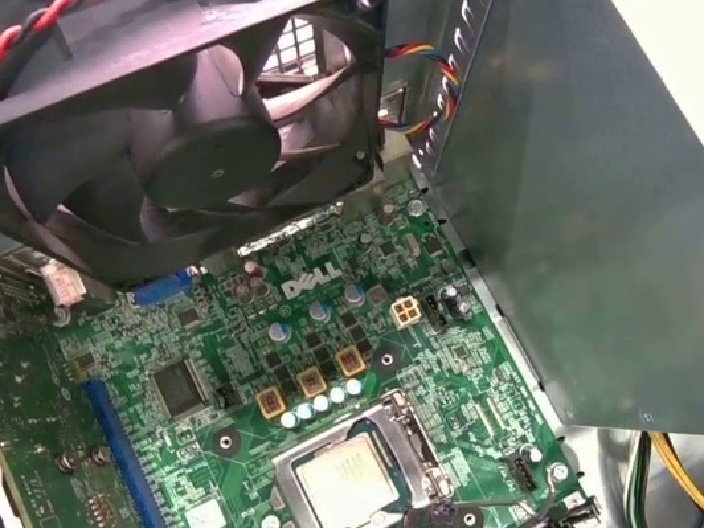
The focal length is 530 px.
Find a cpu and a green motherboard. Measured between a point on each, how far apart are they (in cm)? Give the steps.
Cpu: at (346, 486), depth ≈ 21.1 cm
Green motherboard: at (212, 391), depth ≈ 21.9 cm
Gap across the image ≈ 6.8 cm
Depth gap = 21.9 - 21.1 = 0.8 cm
Total distance = √(gap across the image² + depth gap²) = √(6.8² + 0.8²) = 6.8 cm
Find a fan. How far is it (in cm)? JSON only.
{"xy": [187, 138], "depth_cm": 12.0}
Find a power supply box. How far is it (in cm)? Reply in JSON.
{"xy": [612, 203], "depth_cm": 13.2}
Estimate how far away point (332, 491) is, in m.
0.211
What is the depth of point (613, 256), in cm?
14.2
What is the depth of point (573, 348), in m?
0.191
